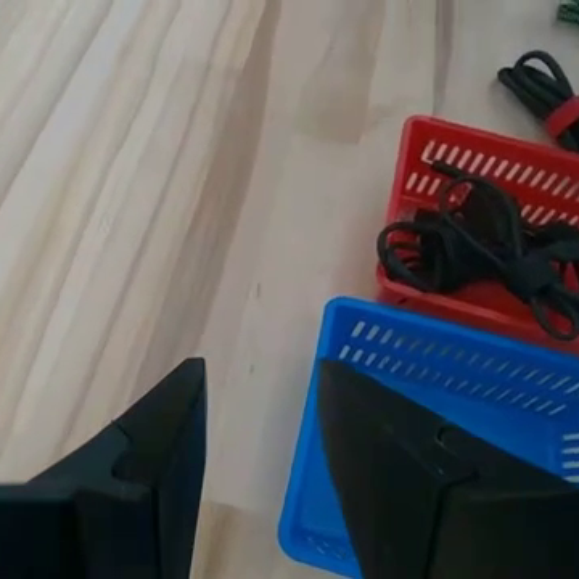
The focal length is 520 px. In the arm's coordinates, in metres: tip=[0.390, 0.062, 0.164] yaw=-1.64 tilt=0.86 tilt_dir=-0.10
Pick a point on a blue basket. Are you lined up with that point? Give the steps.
Blue basket: pixel (573, 412)
Spot straight below the gripper: (232, 501)
Gap right in the image ≈ 0.172 m
Gap up in the image ≈ 0.038 m
Image right, in the arm's axes = (cos(yaw), sin(yaw)) = (cos(-1.64), sin(-1.64)) = (-0.069, -0.998)
Image up, in the arm's axes = (-sin(yaw), cos(yaw)) = (0.998, -0.069)
Move = gap right · image right + gap up · image up = 0.172 · (-0.069, -0.998) + 0.038 · (0.998, -0.069) = (0.026, -0.174) m
New position = tip + move = (0.390, 0.062) + (0.026, -0.174) = (0.416, -0.112) m
Distance to move = √(0.026² + (-0.174)²) = 0.176 m
Lined up (within 0.02 m)? 0.176 ≥ 0.02, so no
